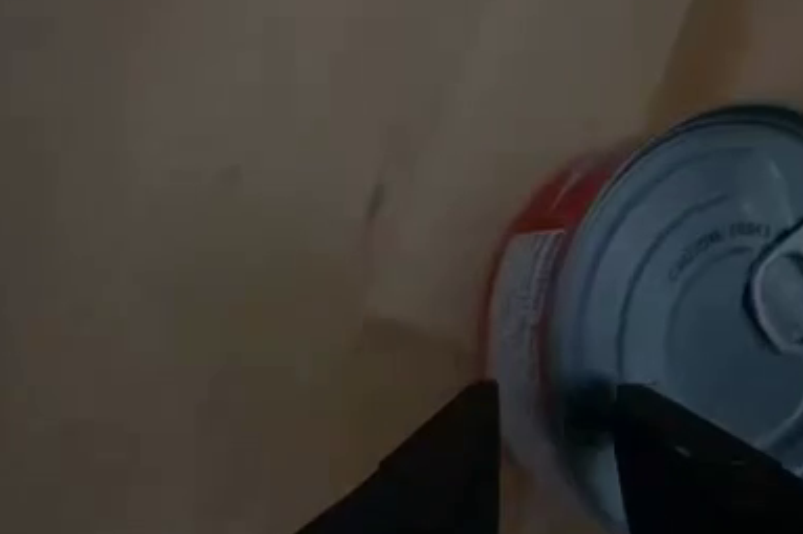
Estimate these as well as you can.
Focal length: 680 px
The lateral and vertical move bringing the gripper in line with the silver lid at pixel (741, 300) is 3.2 centimetres right and 1.5 centimetres up.
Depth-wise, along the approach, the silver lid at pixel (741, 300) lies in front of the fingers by 1.5 centimetres.
